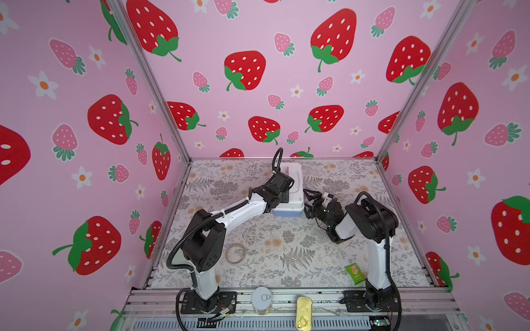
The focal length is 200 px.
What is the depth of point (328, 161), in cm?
123.2
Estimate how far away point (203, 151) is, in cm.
122.4
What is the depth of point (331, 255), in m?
0.875
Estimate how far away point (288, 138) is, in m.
1.172
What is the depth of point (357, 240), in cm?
91.2
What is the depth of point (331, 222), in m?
0.851
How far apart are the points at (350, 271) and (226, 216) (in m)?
0.598
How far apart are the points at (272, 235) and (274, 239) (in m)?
0.022
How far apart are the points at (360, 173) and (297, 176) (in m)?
0.428
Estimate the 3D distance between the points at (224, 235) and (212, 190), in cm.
64.6
